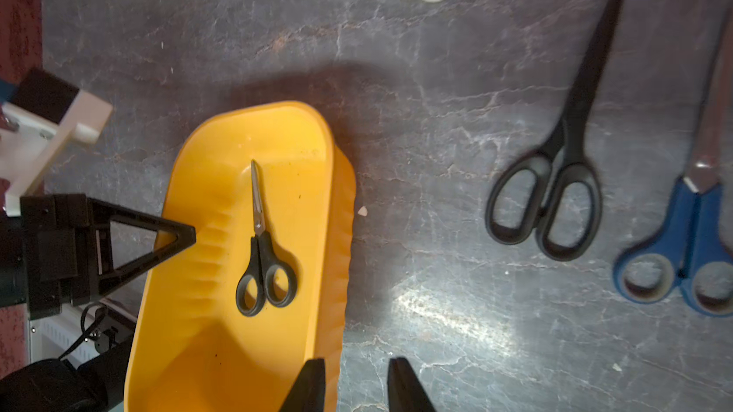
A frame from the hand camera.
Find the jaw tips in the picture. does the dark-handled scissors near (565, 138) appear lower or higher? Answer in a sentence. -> In the picture, the dark-handled scissors near (565, 138) appears higher than the jaw tips.
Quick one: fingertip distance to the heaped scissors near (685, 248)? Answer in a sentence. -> The distance separating the heaped scissors near (685, 248) from the fingertips is 23.6 cm.
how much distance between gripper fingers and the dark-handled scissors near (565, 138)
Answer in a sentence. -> From the fingertips, the distance to the dark-handled scissors near (565, 138) comes to 21.0 cm.
